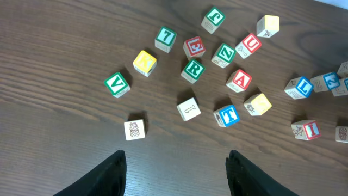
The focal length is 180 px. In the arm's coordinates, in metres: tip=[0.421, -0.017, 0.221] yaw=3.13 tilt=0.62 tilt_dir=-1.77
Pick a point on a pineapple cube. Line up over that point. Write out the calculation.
Pineapple cube: at (133, 129)
Spot straight below the gripper: (157, 135)
Error right in the picture ≈ -0.039 m
Error up in the picture ≈ 0.012 m
Picture right, in the arm's axes = (cos(yaw), sin(yaw)) = (cos(3.13), sin(3.13)) = (-1.000, 0.012)
Picture up, in the arm's axes = (-sin(yaw), cos(yaw)) = (-0.012, -1.000)
Move = error right * picture right + error up * picture up = -0.039 * (-1.000, 0.012) + 0.012 * (-0.012, -1.000) = (0.039, -0.012) m
Target = tip + move = (0.421, -0.017) + (0.039, -0.012) = (0.460, -0.029) m
Length of the move = sqrt(0.039^2 + (-0.012)^2) = 0.041 m
Lined up before the move (within 0.02 m)? 0.041 >= 0.02, so no
